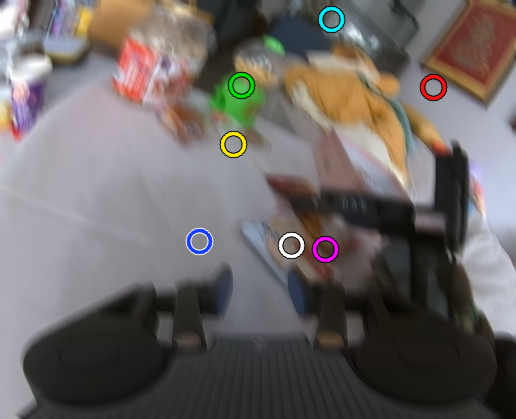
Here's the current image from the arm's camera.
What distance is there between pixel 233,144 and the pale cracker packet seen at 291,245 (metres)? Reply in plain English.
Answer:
About 0.171 m apart.
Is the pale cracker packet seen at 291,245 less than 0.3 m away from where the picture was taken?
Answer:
yes
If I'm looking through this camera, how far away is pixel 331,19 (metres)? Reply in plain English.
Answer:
It's roughly 1.183 m from the lens.
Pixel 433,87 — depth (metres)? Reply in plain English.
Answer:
It's 1.141 m away.
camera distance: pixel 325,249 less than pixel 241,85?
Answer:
yes
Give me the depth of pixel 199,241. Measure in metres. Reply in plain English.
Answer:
0.182 m.
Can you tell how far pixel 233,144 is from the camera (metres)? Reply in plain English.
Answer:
0.313 m from the camera.
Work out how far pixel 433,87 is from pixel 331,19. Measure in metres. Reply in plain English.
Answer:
My estimate is 0.830 m.
